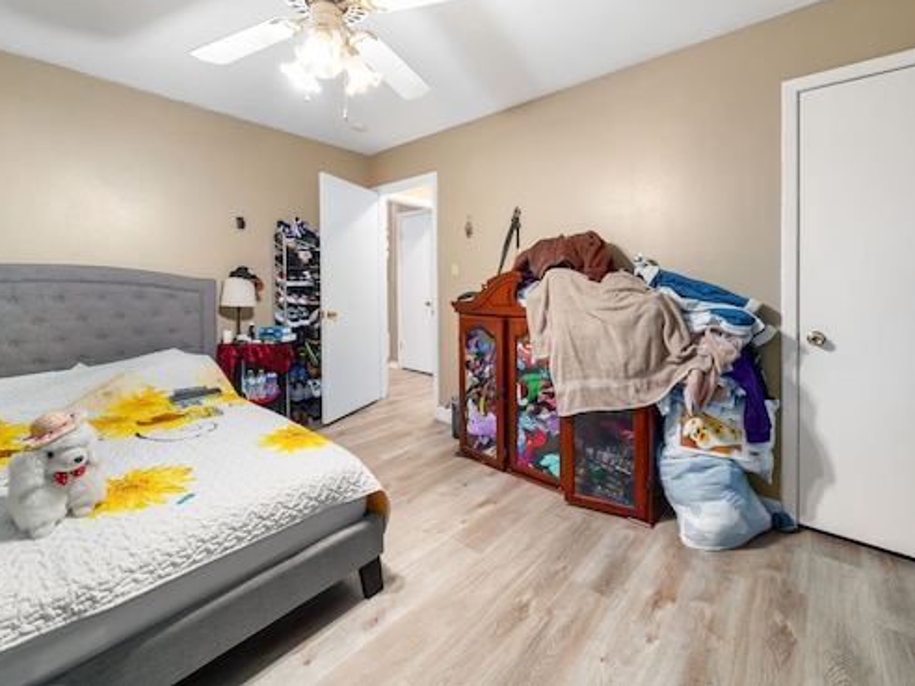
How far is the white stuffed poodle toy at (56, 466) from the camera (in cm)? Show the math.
Opposite edges: (47, 413), (47, 535)
Real size ≈ 33.0 cm
Size in the image = 535 − 413 = 122 px
Focal length ≈ 390 px
Distance from the camera = focal length × real size ÷ size in the image = 390 × 33.0 ÷ 122 = 105.5 cm
